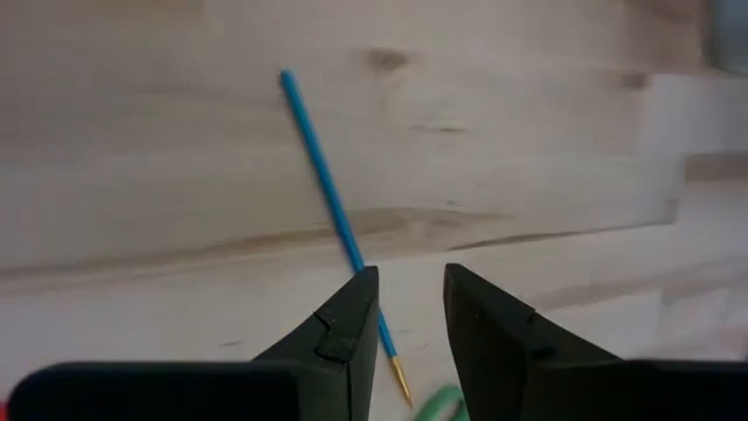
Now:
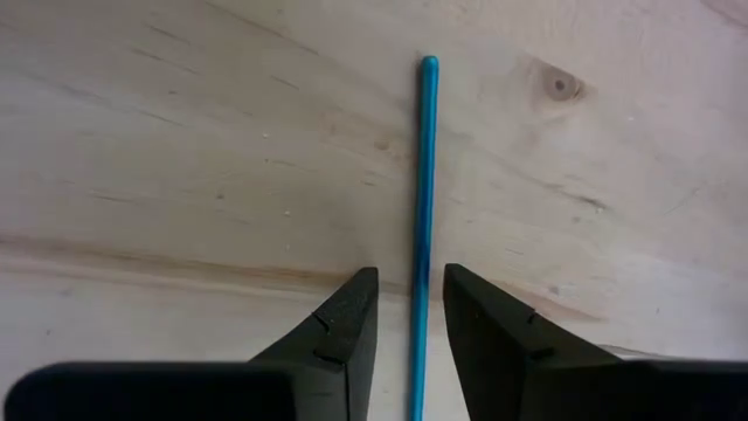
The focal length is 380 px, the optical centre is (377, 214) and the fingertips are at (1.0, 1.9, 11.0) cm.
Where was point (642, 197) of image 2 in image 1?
[489, 116]
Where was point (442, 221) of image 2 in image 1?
[337, 172]
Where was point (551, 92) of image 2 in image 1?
[383, 66]
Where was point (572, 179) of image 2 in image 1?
[427, 119]
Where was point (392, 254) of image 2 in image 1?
[315, 205]
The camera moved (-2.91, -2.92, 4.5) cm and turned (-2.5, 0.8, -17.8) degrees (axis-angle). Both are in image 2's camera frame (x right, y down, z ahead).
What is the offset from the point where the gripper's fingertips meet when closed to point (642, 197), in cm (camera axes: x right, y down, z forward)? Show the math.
Same point in image 1: (489, 116)
Lens distortion: small
With the camera's turn undone = (489, 116) rotated by (2.5, -0.8, 17.8) degrees = (512, 137)
Shift in x = 512 − 642 = -130 px
Pixels from centre = 512 − 377 = 135 px
Depth = (focal length × move right − pixels from centre × move ahead) ÷ shift = (380 × (-2.91) − 135 × 4.5) ÷ (-130) = (-1105.8 − 607.5) ÷ (-130) = -1713.3 ÷ (-130) = 13.2 cm
Right of the camera = (x − centre x) × depth ÷ focal length = (642 − 377) × 13.2 ÷ 380 = 9.2 cm
Down from the camera = (y − centre y) × depth ÷ focal length = (197 − 214) × 13.2 ÷ 380 = -0.6 cm
Offset = (right, down, depth) − fingertips = (9.2, -0.6, 13.2) − (1.0, 1.9, 11.0) = (8.2, -2.5, 2.2) cm
Between the fingers? no
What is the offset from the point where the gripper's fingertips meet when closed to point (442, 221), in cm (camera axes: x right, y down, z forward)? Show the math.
Same point in image 1: (337, 172)
Lens distortion: small
With the camera's turn undone = (337, 172) rotated by (2.5, -0.8, 17.8) degrees = (349, 144)
Shift in x = 349 − 442 = -93 px
Pixels from centre = 349 − 377 = -28 px
Depth = (focal length × move right − pixels from centre × move ahead) ÷ shift = (380 × (-2.91) − (-28) × 4.5) ÷ (-93) = (-1105.8 − (-126)) ÷ (-93) = -979.8 ÷ (-93) = 10.5 cm
Right of the camera = (x − centre x) × depth ÷ focal length = (442 − 377) × 10.5 ÷ 380 = 1.8 cm
Down from the camera = (y − centre y) × depth ÷ focal length = (221 − 214) × 10.5 ÷ 380 = 0.2 cm
Offset = (right, down, depth) − fingertips = (1.8, 0.2, 10.5) − (1.0, 1.9, 11.0) = (0.8, -1.7, -0.5) cm
Between the fingers? maybe
